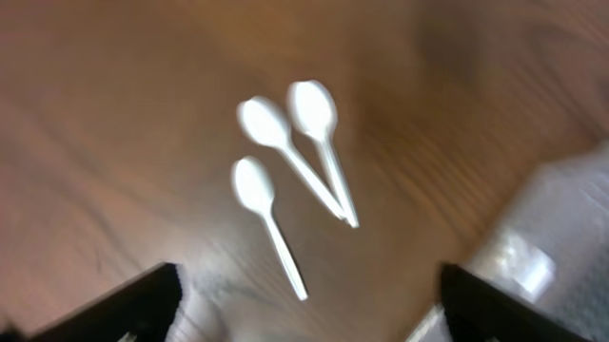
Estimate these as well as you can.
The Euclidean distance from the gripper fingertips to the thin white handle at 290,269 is 259 millimetres.
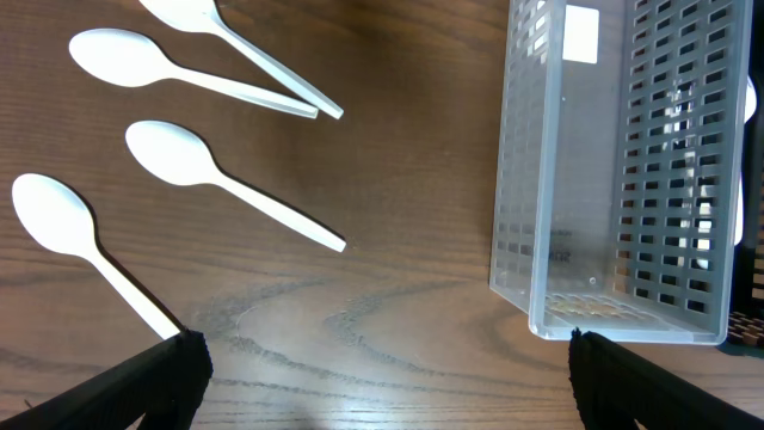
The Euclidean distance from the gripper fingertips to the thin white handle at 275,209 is 202 millimetres.
